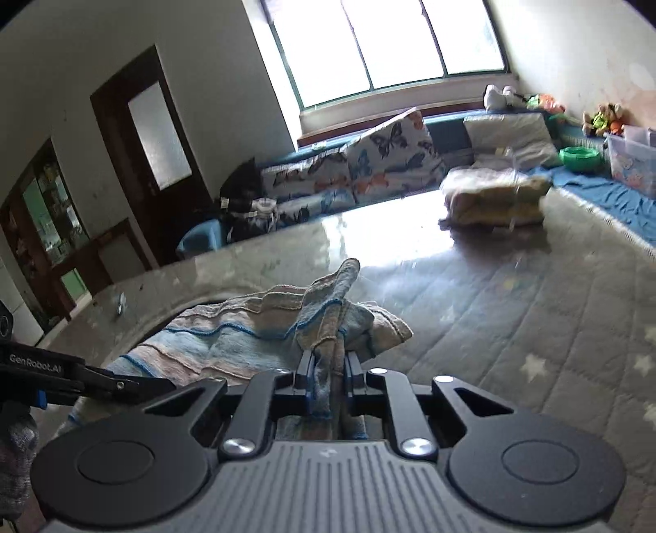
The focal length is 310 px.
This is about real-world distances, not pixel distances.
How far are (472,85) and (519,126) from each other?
946 millimetres

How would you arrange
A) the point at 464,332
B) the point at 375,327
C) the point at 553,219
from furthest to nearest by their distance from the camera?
the point at 553,219 > the point at 464,332 > the point at 375,327

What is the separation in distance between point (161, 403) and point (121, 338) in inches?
19.26

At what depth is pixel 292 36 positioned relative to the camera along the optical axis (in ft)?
6.903

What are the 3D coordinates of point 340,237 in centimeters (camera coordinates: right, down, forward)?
(2.1, -7.5, 49.2)

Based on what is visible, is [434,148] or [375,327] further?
[434,148]

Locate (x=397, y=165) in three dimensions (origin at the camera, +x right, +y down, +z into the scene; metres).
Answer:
(0.427, -0.720, 1.727)

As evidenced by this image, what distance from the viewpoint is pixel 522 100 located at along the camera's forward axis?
151.7 cm

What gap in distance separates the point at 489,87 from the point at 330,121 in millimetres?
1375

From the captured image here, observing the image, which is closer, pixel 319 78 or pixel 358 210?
pixel 358 210

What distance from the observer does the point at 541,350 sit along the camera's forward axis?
18.8 centimetres

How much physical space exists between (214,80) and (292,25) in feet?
3.512

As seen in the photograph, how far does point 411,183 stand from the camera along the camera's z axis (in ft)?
5.552

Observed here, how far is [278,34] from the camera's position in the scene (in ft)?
6.897

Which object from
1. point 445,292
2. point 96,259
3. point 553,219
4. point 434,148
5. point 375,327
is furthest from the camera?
point 96,259

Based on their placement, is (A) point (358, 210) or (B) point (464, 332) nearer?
(B) point (464, 332)

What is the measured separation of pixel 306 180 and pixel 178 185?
4.428 ft

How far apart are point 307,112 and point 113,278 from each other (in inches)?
104.69

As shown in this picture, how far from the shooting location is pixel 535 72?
1597 millimetres

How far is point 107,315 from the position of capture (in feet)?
1.845

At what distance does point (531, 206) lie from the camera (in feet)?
1.108

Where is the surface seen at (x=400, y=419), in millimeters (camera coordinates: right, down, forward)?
(16, 31, 63)

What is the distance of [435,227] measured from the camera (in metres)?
0.423
